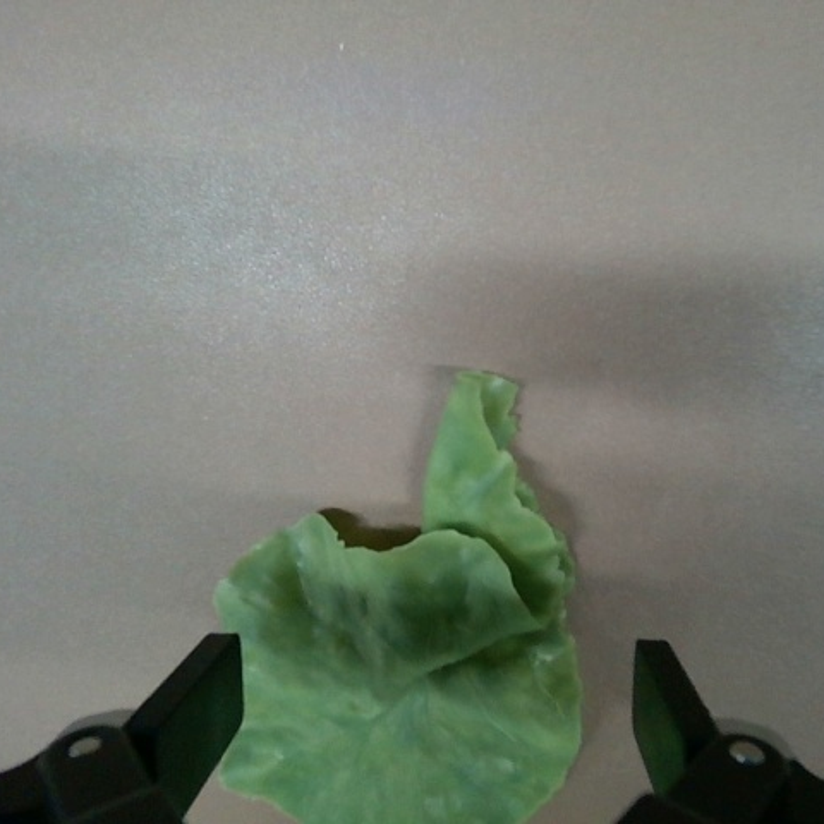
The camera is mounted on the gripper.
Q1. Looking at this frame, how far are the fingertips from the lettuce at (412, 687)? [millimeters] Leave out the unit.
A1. 21

